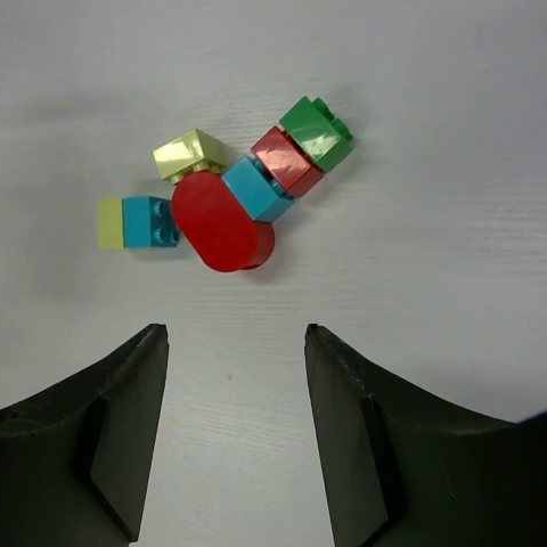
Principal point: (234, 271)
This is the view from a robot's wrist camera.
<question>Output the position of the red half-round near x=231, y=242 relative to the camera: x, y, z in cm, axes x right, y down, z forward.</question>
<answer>(-0.1, -1.6, 25.1)</answer>
